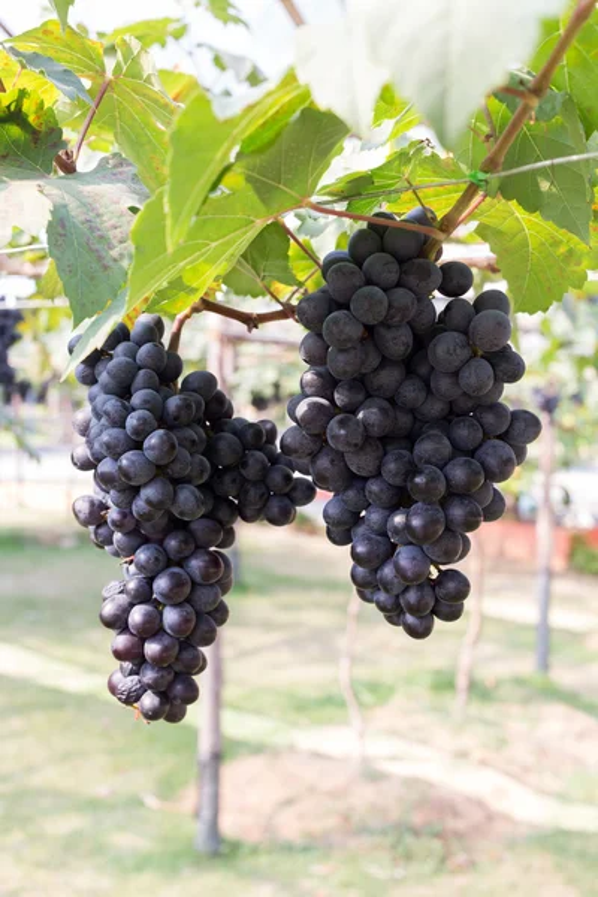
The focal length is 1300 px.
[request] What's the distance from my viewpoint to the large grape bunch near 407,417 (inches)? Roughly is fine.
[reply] 28 in or so.
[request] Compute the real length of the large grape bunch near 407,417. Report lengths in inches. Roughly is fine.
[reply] About 9 in, I think.
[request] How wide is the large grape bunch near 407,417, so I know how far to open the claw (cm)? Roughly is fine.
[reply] Roughly 13 cm.
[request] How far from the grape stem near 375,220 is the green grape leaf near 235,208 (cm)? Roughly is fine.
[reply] About 7 cm apart.
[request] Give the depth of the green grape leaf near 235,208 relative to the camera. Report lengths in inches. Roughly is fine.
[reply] It's 26 in away.
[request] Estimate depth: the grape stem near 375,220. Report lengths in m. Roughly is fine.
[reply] The camera is 0.67 m from the grape stem near 375,220.
